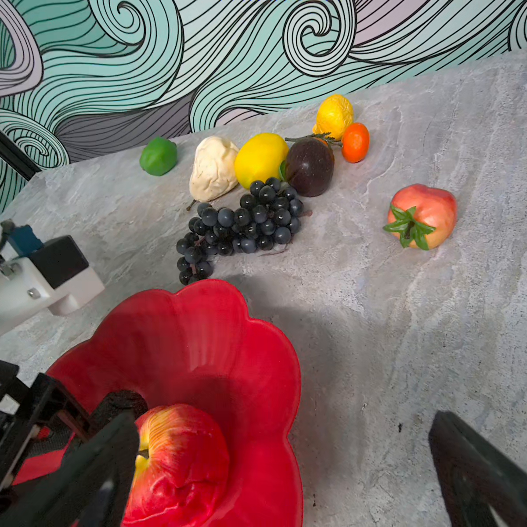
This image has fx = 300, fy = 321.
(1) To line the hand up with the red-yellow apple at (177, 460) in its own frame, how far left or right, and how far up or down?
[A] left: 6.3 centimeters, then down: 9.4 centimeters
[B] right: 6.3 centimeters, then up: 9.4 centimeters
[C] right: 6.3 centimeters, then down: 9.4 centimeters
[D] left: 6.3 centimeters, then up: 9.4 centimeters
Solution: [A] left: 6.3 centimeters, then down: 9.4 centimeters
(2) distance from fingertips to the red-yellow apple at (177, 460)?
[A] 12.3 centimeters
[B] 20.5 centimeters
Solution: [A] 12.3 centimeters
